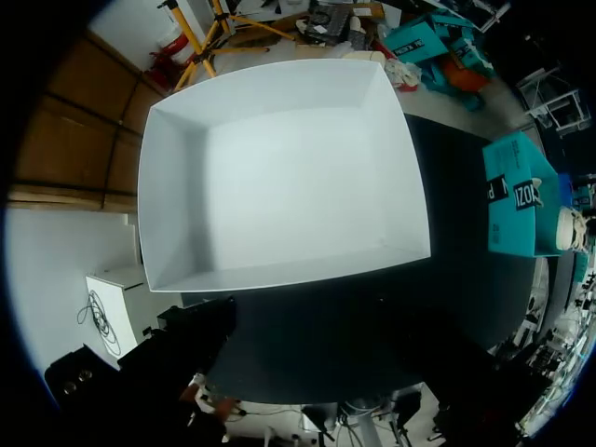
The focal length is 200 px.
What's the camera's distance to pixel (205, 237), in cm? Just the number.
34.3
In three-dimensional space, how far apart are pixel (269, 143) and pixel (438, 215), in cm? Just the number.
37.2
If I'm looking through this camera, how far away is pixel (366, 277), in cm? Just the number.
34.7
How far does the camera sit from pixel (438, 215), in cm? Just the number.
34.8
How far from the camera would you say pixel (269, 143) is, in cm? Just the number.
34.0
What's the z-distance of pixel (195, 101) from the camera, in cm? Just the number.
23.6
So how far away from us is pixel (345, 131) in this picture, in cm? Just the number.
34.0
